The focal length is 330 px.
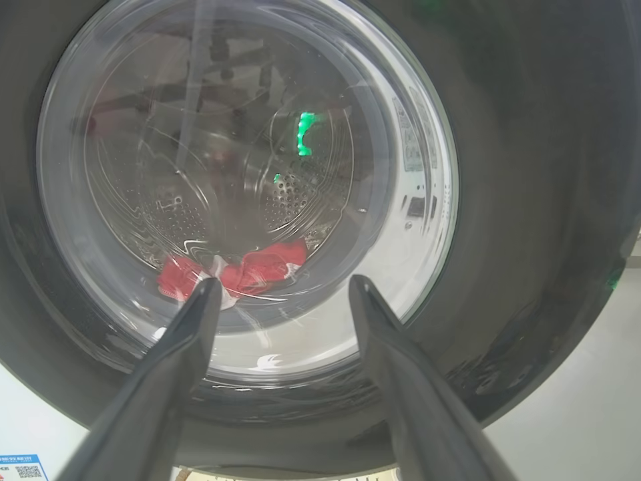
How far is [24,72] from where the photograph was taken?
20.9cm

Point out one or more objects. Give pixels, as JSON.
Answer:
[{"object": "red clothes", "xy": [258, 266]}, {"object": "door glass", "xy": [231, 167]}]

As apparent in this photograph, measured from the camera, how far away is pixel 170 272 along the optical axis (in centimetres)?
36.0

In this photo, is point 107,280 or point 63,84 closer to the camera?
point 63,84

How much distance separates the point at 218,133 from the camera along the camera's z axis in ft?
1.083

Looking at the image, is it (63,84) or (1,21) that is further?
(63,84)

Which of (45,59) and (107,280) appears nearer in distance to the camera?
(45,59)

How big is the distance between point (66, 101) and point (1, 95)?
1.89 inches

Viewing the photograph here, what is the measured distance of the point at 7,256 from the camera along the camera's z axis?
0.236 meters

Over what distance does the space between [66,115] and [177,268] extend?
187 mm

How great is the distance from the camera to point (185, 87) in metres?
0.293

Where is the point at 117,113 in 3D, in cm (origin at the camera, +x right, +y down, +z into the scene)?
(-18.3, -11.6, 27.6)

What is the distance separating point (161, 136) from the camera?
311 millimetres

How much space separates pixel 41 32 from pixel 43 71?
0.031m

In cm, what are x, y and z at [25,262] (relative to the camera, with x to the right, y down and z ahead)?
(-25.5, 1.9, 24.8)

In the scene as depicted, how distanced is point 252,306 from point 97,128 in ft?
0.790

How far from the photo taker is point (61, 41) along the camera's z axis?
0.725 feet

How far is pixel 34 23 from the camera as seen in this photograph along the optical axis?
195 millimetres
